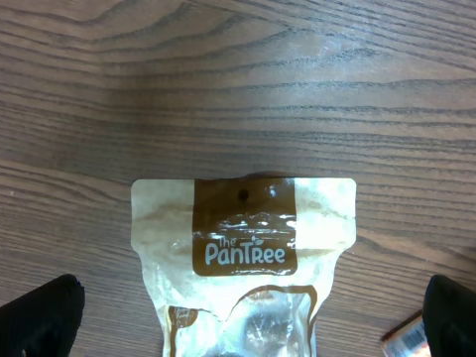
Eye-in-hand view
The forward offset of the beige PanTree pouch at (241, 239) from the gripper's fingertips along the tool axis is 0.105 m.
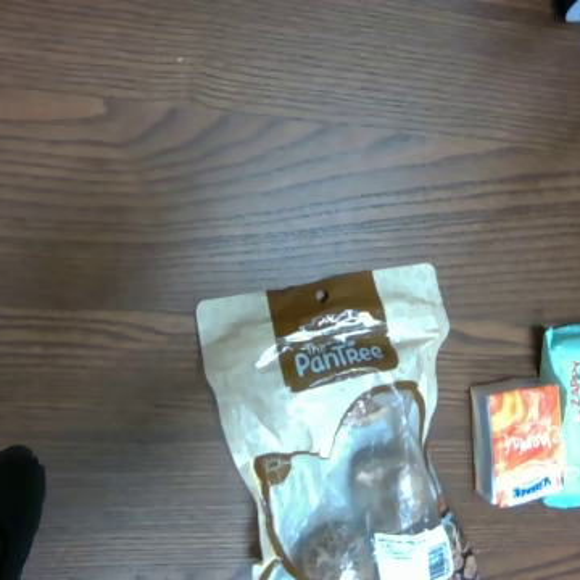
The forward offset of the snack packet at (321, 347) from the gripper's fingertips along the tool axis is 0.192 m.
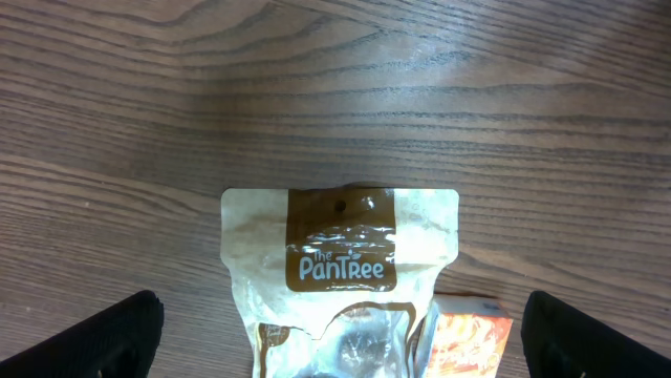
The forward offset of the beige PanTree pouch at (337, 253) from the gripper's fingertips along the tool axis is 0.102 m.
